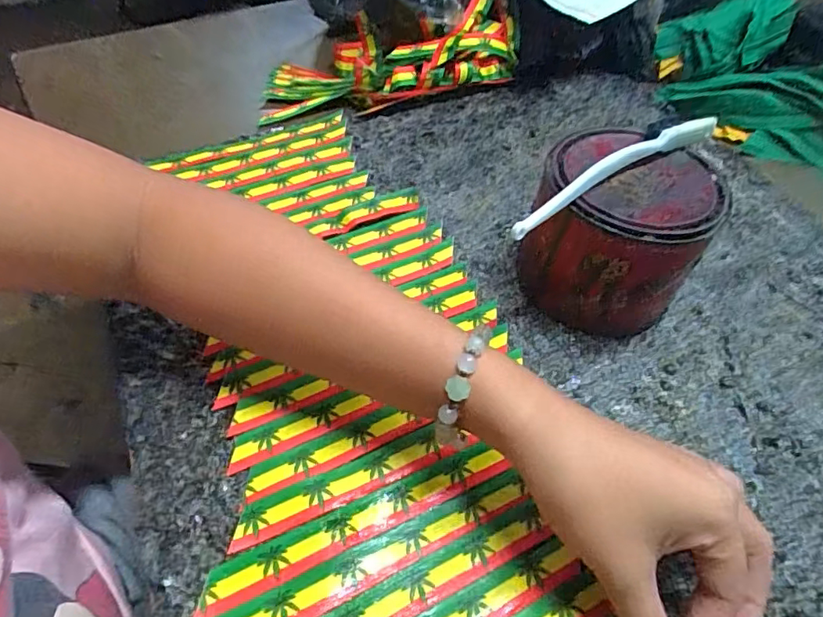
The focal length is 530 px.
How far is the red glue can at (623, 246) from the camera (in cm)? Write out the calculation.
Edge pixels: (642, 132), (569, 327)
Actual size ≈ 13.2 cm
Apparent size = √((642 − 569)² + (327 − 132)²) = 208 px
Depth = focal length × actual size ÷ apparent size = 530 × 13.2 ÷ 208 = 33.6 cm
